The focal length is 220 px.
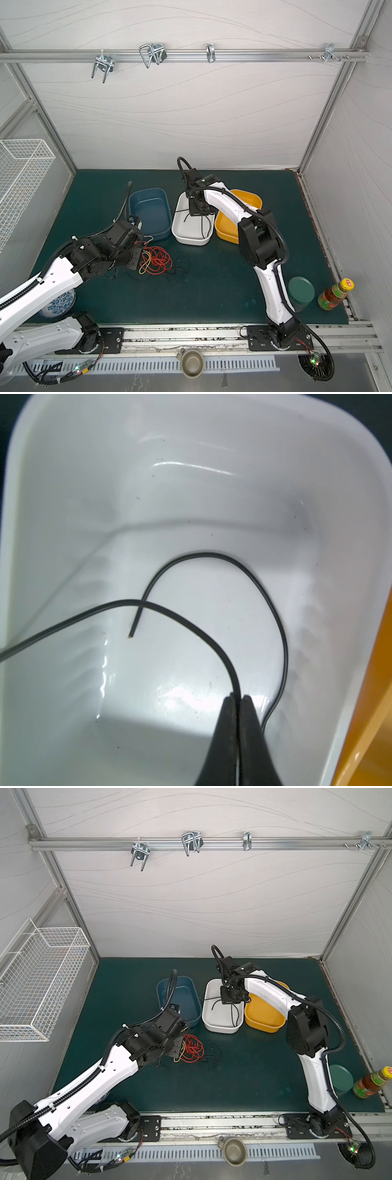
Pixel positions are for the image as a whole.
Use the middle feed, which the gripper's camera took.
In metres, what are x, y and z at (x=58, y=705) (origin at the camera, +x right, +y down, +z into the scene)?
(-0.080, 0.065, 0.154)

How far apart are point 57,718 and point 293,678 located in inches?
5.97

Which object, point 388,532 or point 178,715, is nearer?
point 388,532

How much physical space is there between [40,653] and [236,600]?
0.112 metres

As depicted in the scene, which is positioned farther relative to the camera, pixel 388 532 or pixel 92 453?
pixel 92 453

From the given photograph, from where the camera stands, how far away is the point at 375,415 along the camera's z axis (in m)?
0.118

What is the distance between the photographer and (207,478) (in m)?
0.141

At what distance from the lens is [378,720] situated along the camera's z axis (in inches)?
3.48

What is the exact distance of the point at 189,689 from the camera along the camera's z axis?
0.566 feet

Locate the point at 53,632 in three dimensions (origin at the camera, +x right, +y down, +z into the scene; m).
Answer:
(-0.074, 0.021, 0.137)

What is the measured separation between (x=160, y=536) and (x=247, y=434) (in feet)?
0.261

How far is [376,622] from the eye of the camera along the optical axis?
0.081m

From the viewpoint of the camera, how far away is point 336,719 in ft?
0.310

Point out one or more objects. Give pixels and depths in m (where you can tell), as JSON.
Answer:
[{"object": "black cable", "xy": [184, 621]}, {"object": "white tub", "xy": [25, 496], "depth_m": 0.106}]

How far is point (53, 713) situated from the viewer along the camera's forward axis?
5.96 inches

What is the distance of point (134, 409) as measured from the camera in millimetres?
104

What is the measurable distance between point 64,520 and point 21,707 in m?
0.091

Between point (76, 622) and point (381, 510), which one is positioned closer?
point (381, 510)
